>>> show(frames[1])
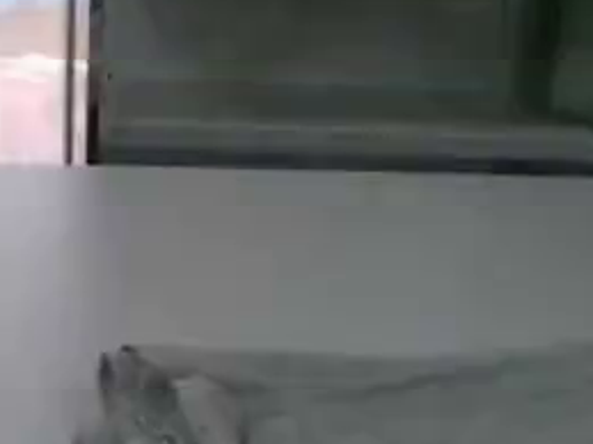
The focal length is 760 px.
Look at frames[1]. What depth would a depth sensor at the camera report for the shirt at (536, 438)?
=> around 257 mm
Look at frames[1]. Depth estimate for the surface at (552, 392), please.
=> around 296 mm
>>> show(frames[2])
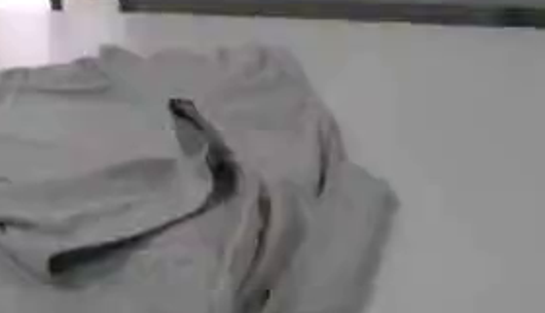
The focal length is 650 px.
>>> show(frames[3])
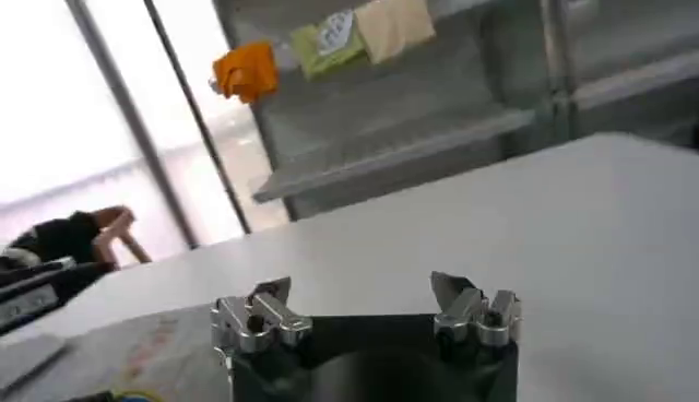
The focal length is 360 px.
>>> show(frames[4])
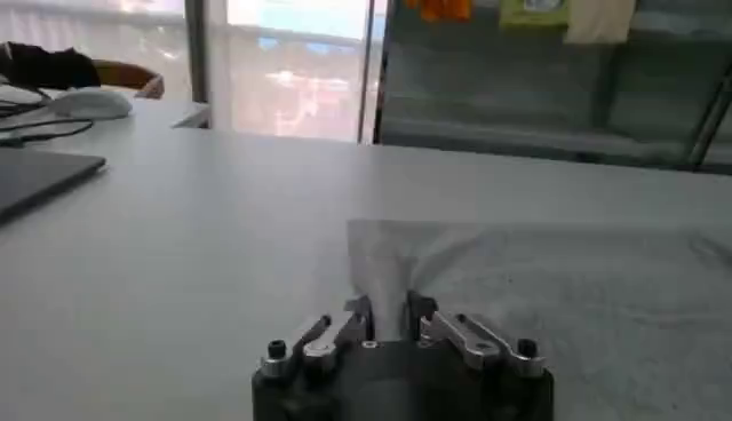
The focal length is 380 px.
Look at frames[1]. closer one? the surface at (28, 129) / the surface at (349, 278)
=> the surface at (349, 278)
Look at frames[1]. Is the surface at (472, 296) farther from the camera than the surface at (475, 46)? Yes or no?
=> no
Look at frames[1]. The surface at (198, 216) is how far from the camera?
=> around 487 mm
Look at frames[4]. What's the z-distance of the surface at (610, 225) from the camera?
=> around 383 mm
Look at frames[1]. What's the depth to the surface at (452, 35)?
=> around 1673 mm
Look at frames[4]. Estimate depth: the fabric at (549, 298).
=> around 252 mm
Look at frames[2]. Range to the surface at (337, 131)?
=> around 455 mm
